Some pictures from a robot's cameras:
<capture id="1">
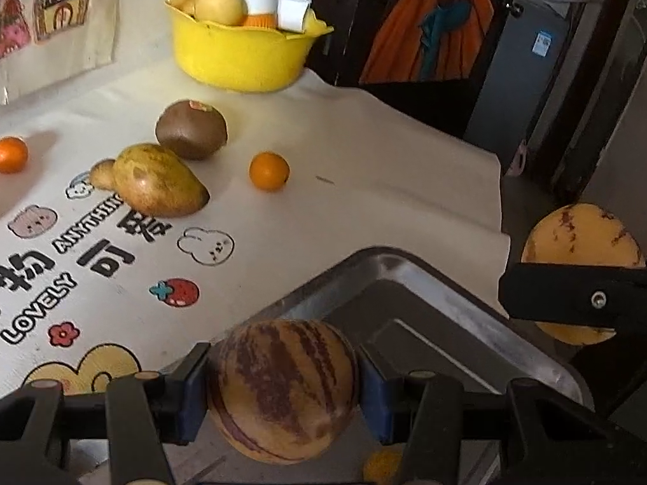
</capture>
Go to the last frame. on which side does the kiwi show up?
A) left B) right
A) left
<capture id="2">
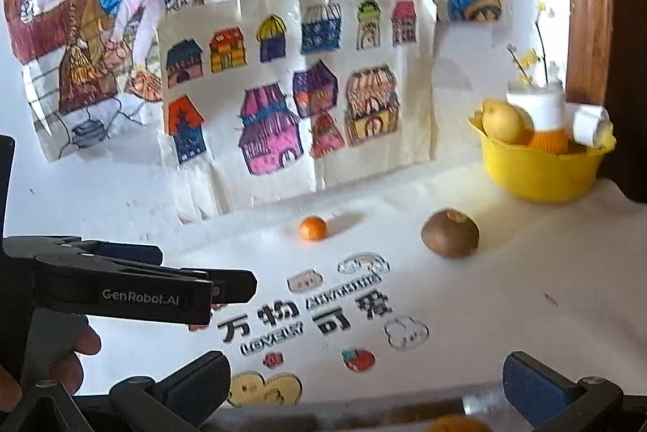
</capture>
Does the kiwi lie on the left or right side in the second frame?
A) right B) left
A) right
